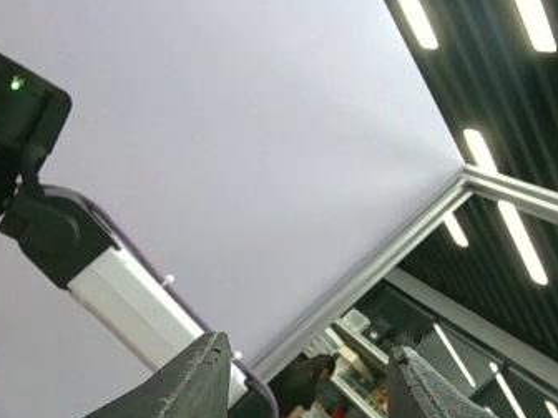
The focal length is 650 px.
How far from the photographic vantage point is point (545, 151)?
9.934 feet

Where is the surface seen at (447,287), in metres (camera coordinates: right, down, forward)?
(1.351, 0.632, 5.110)

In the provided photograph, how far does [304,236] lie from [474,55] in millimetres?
2362

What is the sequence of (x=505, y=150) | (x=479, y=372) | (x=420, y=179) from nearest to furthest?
(x=420, y=179) < (x=505, y=150) < (x=479, y=372)

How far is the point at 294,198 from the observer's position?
0.930m

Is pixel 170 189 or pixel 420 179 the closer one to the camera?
pixel 170 189

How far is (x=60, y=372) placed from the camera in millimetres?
853

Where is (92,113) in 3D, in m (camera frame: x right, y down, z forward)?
(-0.218, -0.110, 0.783)

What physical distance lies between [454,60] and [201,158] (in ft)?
8.527

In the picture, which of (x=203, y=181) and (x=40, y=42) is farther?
(x=203, y=181)

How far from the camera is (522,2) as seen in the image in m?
2.409

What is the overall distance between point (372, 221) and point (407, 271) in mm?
4630

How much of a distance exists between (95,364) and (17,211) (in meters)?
0.439

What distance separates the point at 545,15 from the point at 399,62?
171.0cm

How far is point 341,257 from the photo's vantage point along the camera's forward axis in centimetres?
99.2

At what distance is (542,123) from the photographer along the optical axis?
2.904 meters

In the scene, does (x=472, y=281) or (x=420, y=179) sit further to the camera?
(x=472, y=281)

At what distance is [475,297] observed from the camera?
486.3cm

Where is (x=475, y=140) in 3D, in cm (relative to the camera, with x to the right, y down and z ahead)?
(106.1, -36.8, 349.2)

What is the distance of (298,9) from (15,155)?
472 millimetres

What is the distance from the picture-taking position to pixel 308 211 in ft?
3.104

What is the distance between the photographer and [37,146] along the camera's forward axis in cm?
50.4

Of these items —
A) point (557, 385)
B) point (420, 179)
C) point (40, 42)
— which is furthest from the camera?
point (557, 385)
